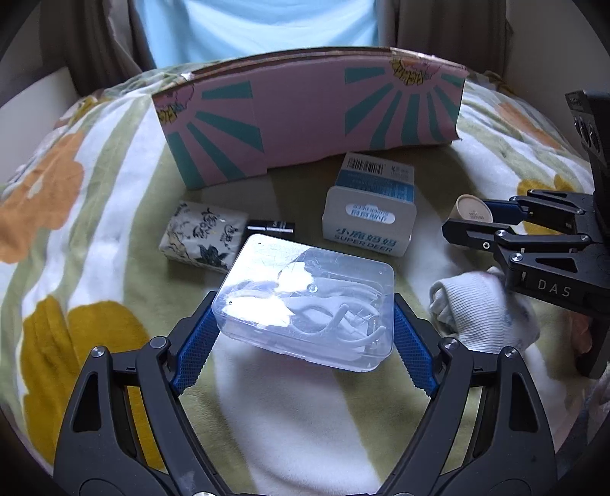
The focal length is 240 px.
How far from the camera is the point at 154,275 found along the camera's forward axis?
0.503 feet

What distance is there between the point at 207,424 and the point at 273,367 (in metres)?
0.06

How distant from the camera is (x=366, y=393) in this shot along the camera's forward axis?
0.10 m

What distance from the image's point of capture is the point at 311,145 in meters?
0.20

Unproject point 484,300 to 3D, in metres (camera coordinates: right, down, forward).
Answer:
(0.101, 0.038, 0.101)

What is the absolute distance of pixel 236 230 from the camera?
0.528 feet

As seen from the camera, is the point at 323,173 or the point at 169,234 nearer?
the point at 169,234

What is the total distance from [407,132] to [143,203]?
0.28m

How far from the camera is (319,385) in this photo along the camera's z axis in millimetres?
109

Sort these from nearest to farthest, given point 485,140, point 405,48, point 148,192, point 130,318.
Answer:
point 130,318 < point 148,192 < point 485,140 < point 405,48

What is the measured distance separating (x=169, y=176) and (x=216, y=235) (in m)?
0.13

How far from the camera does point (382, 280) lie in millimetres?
112

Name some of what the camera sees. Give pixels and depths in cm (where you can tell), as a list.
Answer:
- patterned tissue pack [202, 237]: 15.5 cm
- tub [475, 209]: 14.5 cm
- flowered blanket [95, 267]
- white sock [480, 305]: 10.0 cm
- clear plastic box [313, 267]

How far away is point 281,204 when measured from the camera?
0.20 metres

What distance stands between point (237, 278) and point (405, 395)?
0.365 ft

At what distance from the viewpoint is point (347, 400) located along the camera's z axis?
0.10 m

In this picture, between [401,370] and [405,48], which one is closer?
[401,370]

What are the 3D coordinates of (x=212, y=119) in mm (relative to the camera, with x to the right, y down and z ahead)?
(-77, -93, 167)
